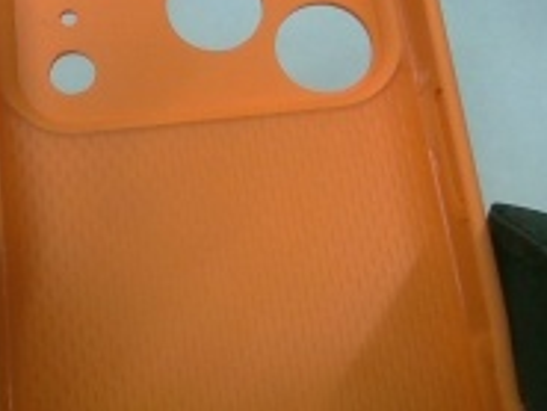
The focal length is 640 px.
camera to the case seen at [238, 258] distance pls
Measure in centimeters. -> About 8.9 cm from the camera.
I want to know how far the spot at [102, 276] is from the camera. Measure in centimeters. -> The spot at [102, 276] sits about 8.5 cm away.
So is the spot at [161, 205] further from the camera than 4 cm, would you say? -> Yep.
How far does the spot at [542, 134] sit from the case seen at [238, 258], in centimeters? -> About 13.3 cm, straight-line.
What depth would a depth sensor at the camera report for the spot at [45, 270], in centimeters? -> 8.4 cm or so.
